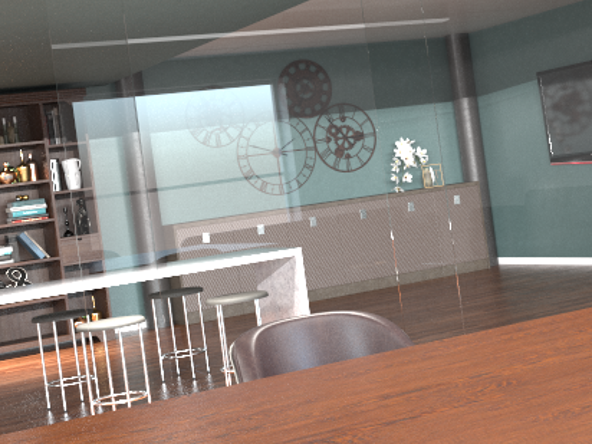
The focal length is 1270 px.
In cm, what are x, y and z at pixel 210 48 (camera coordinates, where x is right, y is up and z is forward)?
(-32, 67, 491)

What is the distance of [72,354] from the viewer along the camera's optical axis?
9685mm

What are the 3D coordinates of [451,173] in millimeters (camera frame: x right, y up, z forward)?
(655, 205, 5331)

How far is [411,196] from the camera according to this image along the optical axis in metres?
5.25

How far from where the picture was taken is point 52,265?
1033 cm

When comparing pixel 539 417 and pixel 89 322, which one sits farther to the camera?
pixel 89 322

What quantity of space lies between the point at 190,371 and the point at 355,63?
1.38m

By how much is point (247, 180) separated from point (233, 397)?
271cm

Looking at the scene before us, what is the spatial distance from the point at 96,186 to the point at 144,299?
45 centimetres

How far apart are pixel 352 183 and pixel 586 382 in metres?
3.25

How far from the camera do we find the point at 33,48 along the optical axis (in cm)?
771

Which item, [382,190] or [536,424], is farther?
[382,190]

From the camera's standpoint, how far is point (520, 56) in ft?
18.0

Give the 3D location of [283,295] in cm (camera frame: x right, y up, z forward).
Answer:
(-4, -28, 501)

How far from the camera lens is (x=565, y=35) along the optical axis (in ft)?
18.3

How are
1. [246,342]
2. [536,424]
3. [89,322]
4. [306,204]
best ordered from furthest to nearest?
[306,204]
[89,322]
[246,342]
[536,424]

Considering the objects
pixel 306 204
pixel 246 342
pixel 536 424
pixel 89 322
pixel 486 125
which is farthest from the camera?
pixel 486 125

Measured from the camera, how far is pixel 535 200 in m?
5.50

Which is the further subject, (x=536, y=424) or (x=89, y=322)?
(x=89, y=322)

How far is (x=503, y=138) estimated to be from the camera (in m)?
5.44

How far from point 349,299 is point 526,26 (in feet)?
4.79

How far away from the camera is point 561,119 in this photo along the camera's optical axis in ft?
18.2

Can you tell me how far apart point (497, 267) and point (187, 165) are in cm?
144
